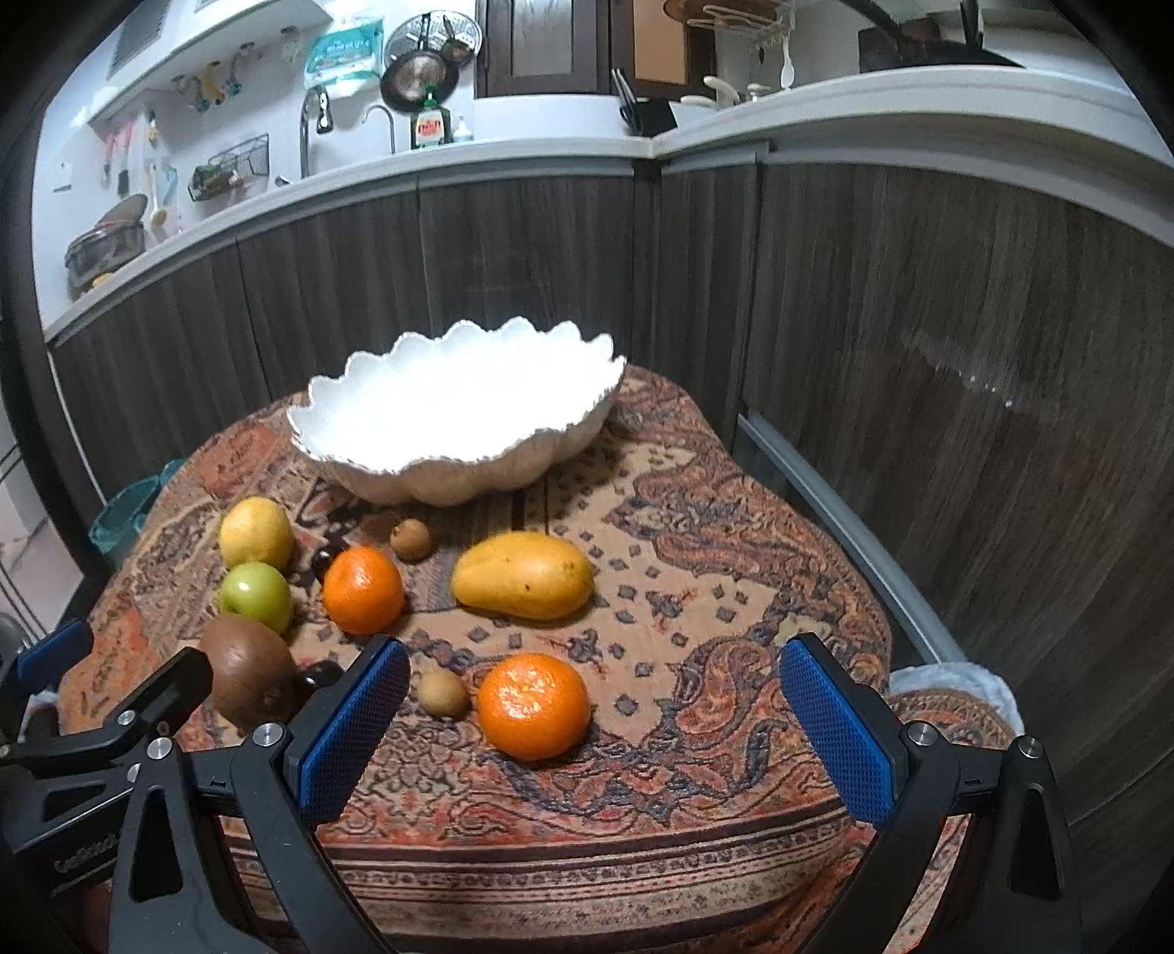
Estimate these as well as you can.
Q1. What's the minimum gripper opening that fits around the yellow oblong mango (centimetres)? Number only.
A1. 4.5

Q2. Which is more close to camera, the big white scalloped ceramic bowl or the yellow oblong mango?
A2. yellow oblong mango

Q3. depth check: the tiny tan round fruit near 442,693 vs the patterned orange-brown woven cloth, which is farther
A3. tiny tan round fruit

